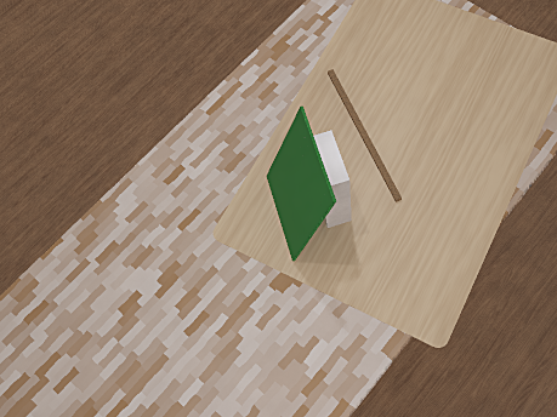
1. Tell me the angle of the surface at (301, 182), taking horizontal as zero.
67 degrees
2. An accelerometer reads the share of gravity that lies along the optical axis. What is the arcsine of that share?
66 degrees
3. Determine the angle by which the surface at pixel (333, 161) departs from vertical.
90 degrees
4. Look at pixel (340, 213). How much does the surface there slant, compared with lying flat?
90 degrees
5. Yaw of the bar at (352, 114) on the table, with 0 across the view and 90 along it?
68 degrees
